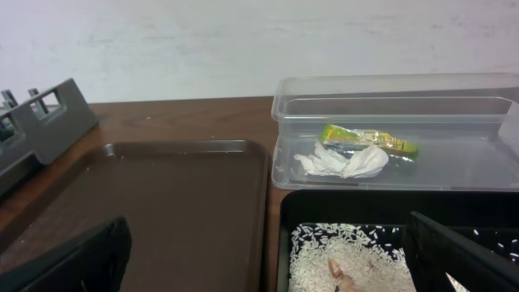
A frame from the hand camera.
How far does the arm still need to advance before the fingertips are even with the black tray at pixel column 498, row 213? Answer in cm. Still 14.7 cm.
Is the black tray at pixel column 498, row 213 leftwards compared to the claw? Nope
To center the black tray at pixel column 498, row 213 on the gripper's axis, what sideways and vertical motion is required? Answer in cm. Move the gripper 23.7 cm right and 11.2 cm down.
